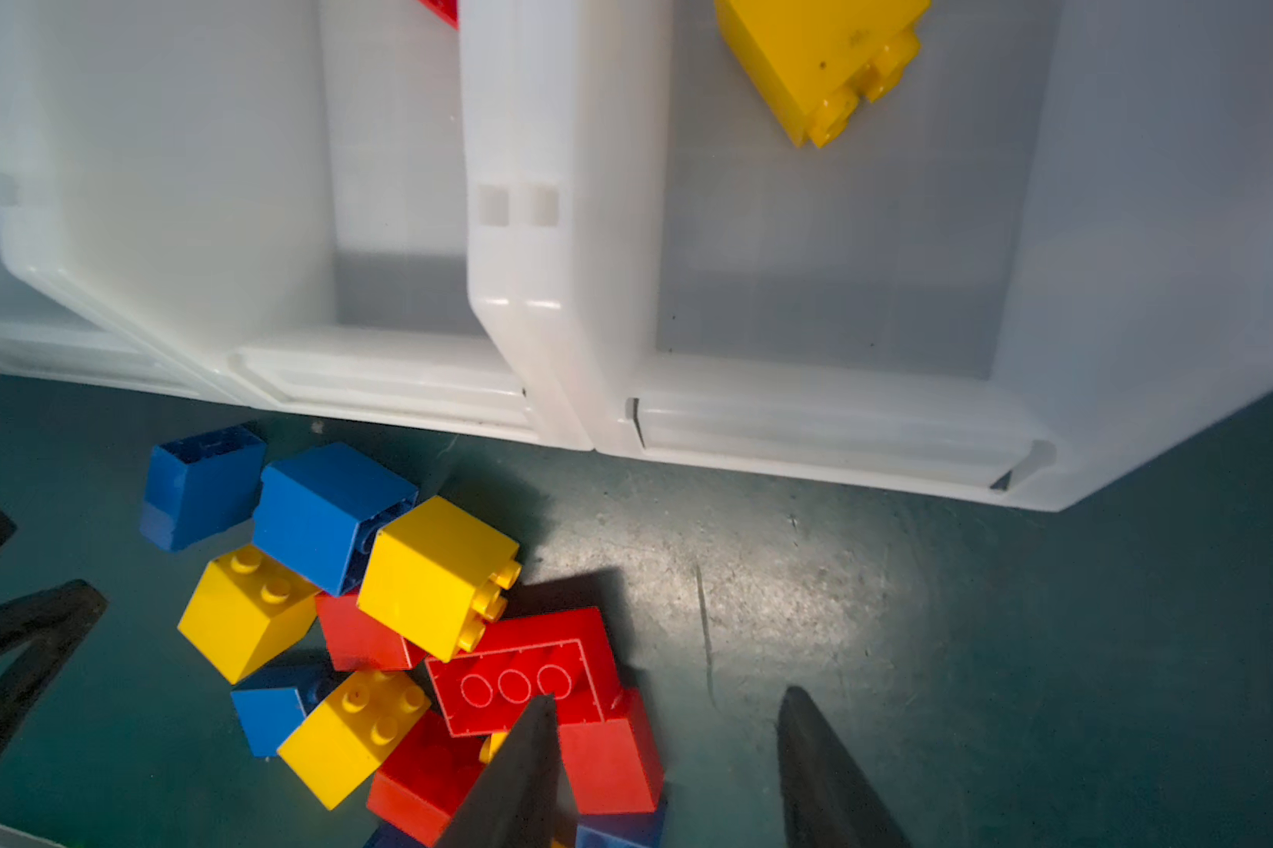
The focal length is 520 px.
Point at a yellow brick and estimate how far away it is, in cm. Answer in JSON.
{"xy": [251, 610], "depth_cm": 19.4}
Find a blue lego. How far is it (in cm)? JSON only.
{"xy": [204, 469], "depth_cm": 19.6}
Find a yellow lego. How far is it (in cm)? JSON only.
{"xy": [441, 568], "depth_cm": 17.3}
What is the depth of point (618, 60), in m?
0.105
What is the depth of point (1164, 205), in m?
0.091
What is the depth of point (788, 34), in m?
0.119
